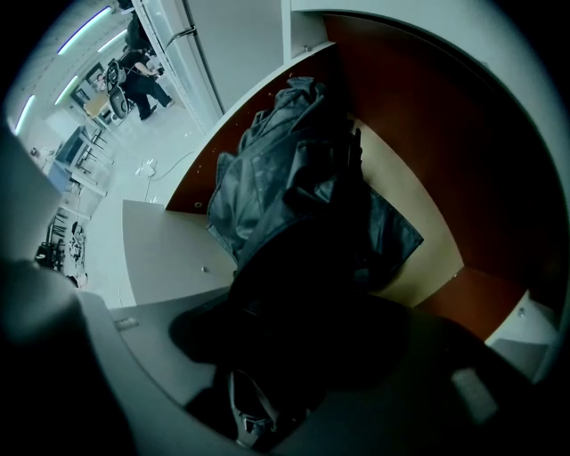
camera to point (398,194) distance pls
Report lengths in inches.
5.2 in
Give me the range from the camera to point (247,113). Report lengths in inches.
4.3 in
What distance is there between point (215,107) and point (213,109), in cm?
1.3 cm
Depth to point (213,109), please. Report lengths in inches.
13.2 in
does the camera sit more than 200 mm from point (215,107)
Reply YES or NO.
YES
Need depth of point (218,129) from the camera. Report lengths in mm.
107 mm
